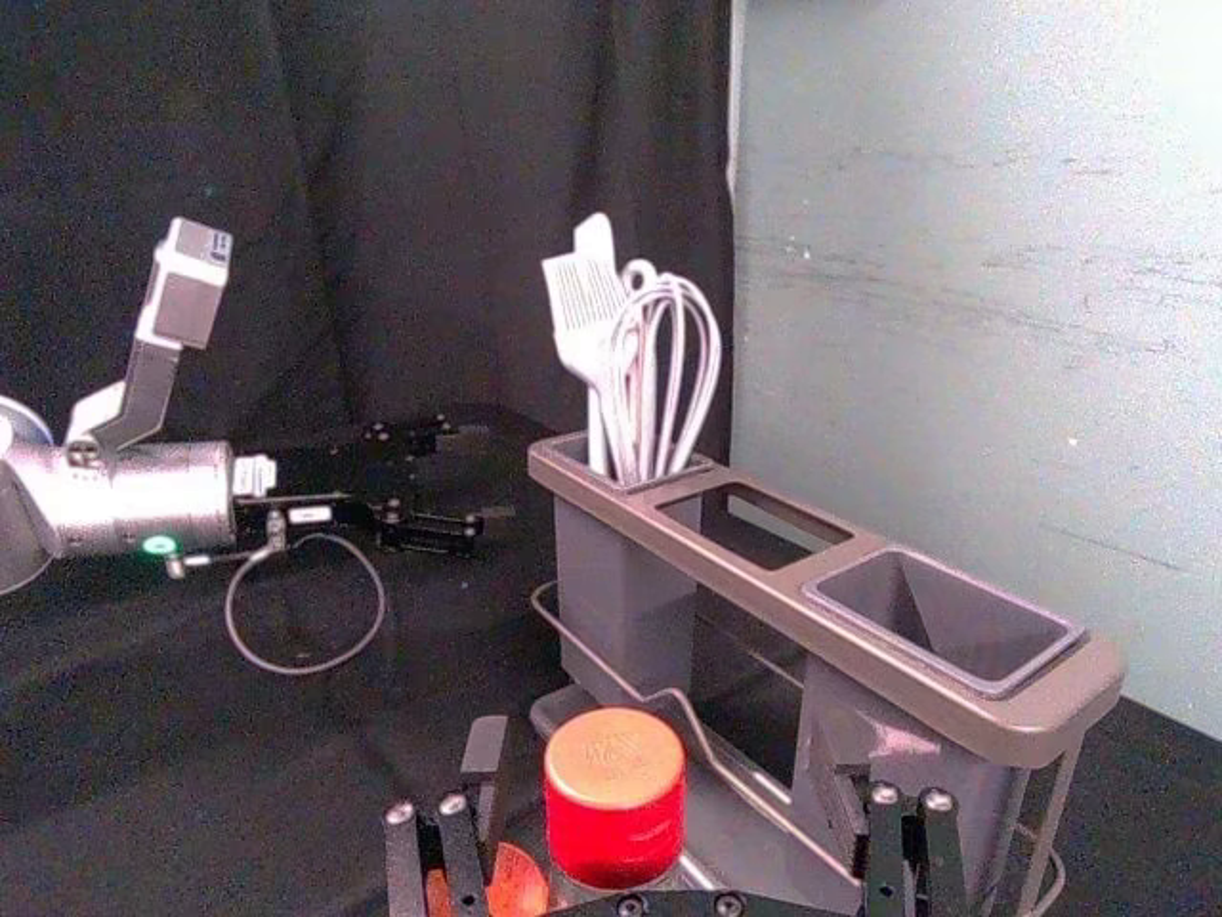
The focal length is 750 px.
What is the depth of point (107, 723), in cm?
40.6
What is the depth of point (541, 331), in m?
0.949
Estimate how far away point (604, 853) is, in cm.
14.7
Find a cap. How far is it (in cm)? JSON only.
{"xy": [611, 791], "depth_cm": 14.6}
